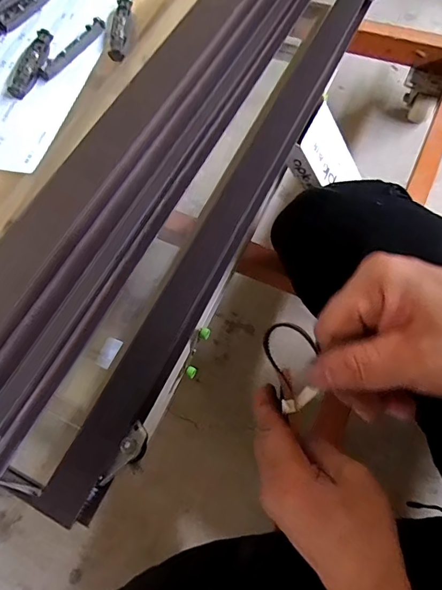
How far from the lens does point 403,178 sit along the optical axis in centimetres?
98.5

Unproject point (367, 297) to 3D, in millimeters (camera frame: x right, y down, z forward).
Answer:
(79, 1, 228)

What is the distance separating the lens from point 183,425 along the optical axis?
2.378 ft

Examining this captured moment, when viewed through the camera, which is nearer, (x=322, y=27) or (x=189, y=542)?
(x=189, y=542)

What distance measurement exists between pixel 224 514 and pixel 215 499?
25 millimetres

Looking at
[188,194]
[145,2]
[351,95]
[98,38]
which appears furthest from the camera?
[351,95]

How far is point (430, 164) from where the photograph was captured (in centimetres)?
74.2

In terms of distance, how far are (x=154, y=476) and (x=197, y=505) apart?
81mm

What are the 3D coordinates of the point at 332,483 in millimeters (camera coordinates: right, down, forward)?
(74, 125, 282)

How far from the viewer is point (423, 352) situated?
21.3 cm

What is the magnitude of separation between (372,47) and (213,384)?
775 mm

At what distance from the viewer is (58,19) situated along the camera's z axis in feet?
1.162

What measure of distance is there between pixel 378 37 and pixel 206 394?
0.806 meters

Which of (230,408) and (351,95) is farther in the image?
(351,95)

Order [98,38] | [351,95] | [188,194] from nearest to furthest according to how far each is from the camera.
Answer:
[98,38], [188,194], [351,95]

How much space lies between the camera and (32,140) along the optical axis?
0.954ft

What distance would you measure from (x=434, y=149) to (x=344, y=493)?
26.70 inches

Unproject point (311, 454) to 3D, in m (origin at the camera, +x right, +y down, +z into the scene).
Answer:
(0.064, 0.112, 0.298)

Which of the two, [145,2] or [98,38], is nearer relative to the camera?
[98,38]

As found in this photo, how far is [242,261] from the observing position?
66.1 cm

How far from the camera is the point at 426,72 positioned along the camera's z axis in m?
0.894

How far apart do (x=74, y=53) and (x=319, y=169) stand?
1.220 ft

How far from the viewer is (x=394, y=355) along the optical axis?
0.218 metres
